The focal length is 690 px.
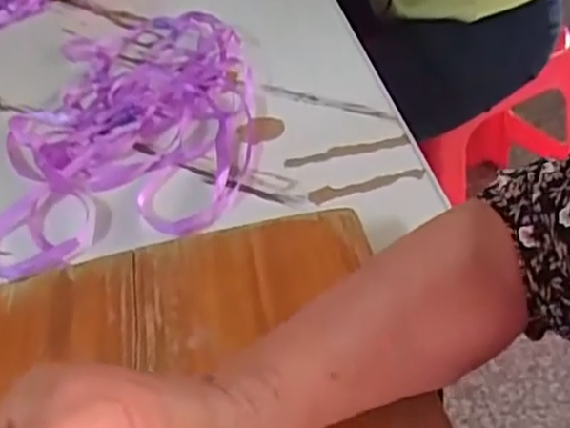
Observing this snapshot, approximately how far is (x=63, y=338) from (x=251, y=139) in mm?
260

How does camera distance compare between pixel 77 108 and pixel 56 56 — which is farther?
pixel 56 56

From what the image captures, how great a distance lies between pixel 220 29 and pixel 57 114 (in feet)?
0.639

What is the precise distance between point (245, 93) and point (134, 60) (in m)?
0.163

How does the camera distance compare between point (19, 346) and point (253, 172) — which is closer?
point (19, 346)

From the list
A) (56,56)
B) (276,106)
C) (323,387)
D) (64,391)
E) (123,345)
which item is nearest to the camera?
(64,391)

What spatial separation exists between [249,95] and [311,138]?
8.2 cm

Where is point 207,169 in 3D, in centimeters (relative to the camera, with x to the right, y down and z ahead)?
(-6.4, -3.7, 57.7)

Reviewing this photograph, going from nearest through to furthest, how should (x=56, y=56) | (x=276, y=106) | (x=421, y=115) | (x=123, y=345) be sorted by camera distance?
(x=123, y=345)
(x=276, y=106)
(x=56, y=56)
(x=421, y=115)

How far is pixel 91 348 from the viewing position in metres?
0.388

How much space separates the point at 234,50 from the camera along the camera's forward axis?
699mm

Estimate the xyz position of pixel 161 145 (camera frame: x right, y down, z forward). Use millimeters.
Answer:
(-107, -60, 611)

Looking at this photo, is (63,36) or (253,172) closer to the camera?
(253,172)

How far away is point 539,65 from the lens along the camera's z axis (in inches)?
41.48

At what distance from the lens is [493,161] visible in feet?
5.277

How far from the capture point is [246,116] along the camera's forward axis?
0.618 m

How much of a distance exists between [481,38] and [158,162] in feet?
2.075

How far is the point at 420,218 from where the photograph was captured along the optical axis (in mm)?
502

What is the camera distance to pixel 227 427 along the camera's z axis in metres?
0.221

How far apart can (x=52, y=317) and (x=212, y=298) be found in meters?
0.092

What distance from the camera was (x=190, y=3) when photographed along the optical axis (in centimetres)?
96.6

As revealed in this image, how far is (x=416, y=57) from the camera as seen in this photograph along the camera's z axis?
3.600 feet

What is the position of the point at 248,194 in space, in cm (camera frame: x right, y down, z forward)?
(-2.8, -1.5, 53.8)
